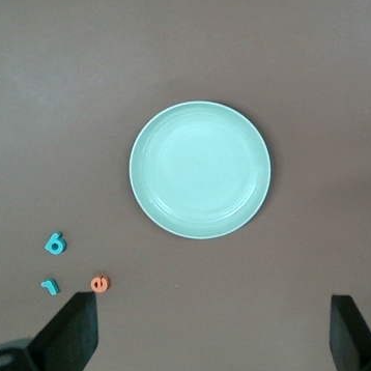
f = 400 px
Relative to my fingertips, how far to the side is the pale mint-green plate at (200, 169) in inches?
1.9 left
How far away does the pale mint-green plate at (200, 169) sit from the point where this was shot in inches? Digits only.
22.9
